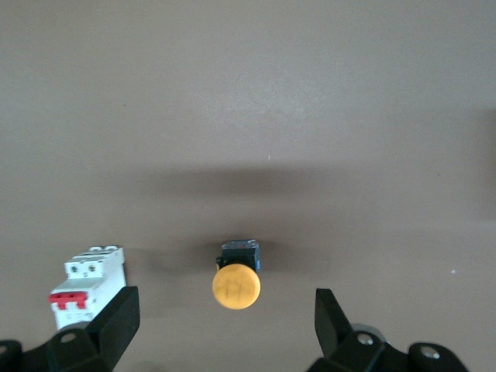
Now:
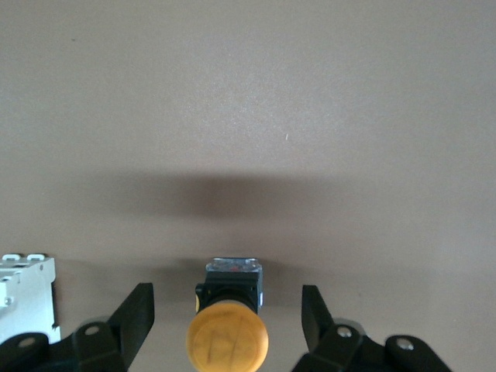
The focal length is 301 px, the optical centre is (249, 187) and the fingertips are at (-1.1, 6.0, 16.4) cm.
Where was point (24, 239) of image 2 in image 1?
[102, 234]
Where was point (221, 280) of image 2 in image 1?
[232, 254]
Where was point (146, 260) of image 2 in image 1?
[183, 245]
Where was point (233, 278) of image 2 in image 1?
[240, 252]
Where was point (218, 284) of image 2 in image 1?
[230, 256]
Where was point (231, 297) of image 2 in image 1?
[238, 262]
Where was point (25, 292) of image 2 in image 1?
[110, 269]
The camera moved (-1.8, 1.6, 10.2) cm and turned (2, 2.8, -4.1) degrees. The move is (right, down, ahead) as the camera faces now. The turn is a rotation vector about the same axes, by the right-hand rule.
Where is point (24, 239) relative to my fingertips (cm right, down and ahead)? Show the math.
Match in image 1: (102, 234)
Lens distortion: small
Without the rotation = (102, 234) rotated by (-2, -2.8, 4.1) degrees = (79, 235)
Parallax in x = 79 - 24 = 55 px
Pixels from centre = 79 - 249 = -170 px
Depth = (focal length * move right - pixels from centre * move ahead) / parallax = (301 * (-1.8) - (-170) * 10.2) / 55 = (-541.8 - (-1734)) / 55 = 1192.2 / 55 = 21.7 cm
Right of the camera ~ -16.5 cm
Down from the camera ~ 3.8 cm
From the fingertips = (right, down, depth) - fingertips = (-16.5, 3.8, 21.7) - (-1.1, 6.0, 16.4) = (-15.4, -2.2, 5.3) cm
Between the fingers? no
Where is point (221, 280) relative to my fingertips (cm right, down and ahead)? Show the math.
Match in image 1: (232, 254)
Lens distortion: small
Without the rotation = (232, 254) rotated by (-2, -2.8, 4.1) degrees = (212, 263)
Parallax in y = 263 - 280 = -17 px
Pixels from centre = 263 - 187 = 76 px
Depth = (focal length * move down - pixels from centre * move ahead) / parallax = (301 * 1.6 - 76 * 10.2) / (-17) = (481.6 - 775.2) / (-17) = -293.6 / (-17) = 17.3 cm
Right of the camera = (x - centre x) * depth / focal length = (221 - 249) * 17.3 / 301 = -1.6 cm
Down from the camera = (y - centre y) * depth / focal length = (280 - 187) * 17.3 / 301 = 5.3 cm
From the fingertips = (right, down, depth) - fingertips = (-1.6, 5.3, 17.3) - (-1.1, 6.0, 16.4) = (-0.5, -0.7, 0.9) cm
Between the fingers? maybe
